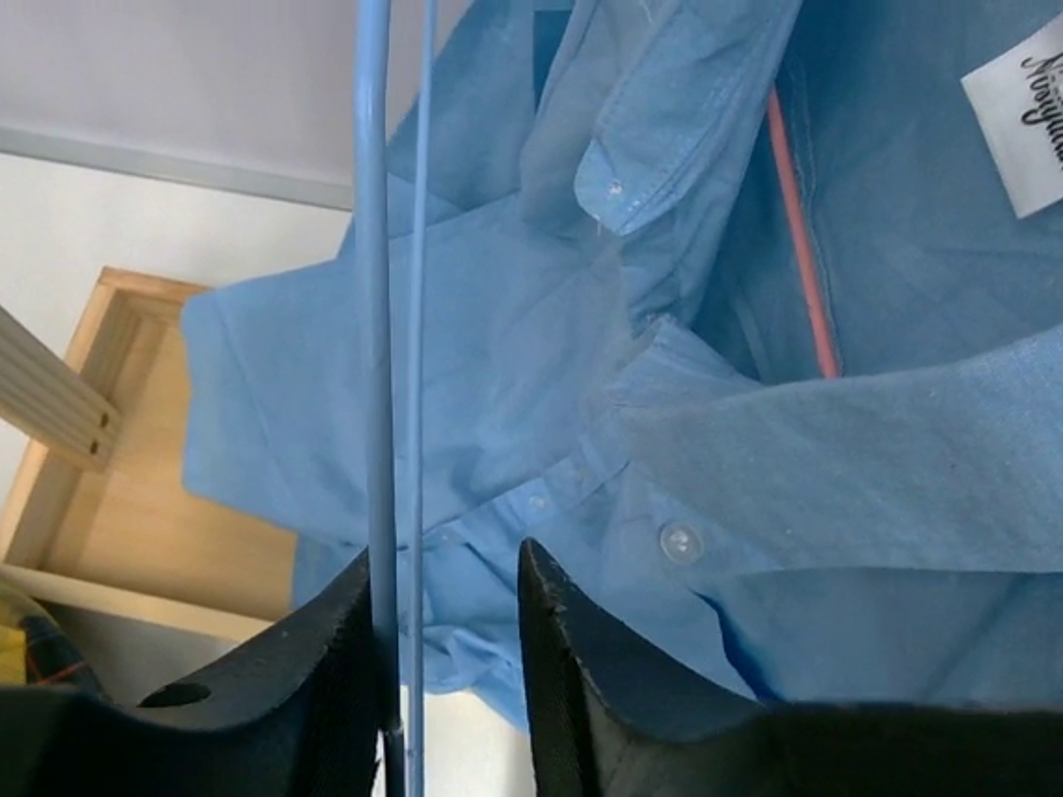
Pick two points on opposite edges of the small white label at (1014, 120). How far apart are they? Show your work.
True span ≈ 3.0 cm
Edge pixels: (1014, 47), (1014, 209)
Apparent span = 209 - 47 = 162 px
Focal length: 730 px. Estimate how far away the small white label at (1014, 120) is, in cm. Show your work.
Distance = focal length × true span / apparent span = 730 × 3.0 / 162 = 13.5 cm
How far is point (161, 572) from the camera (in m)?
0.511
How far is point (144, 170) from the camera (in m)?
0.623
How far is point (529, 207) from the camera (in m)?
0.436
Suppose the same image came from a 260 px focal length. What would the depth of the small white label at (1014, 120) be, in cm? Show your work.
Distance = focal length × true span / apparent span = 260 × 3.0 / 162 = 4.8 cm
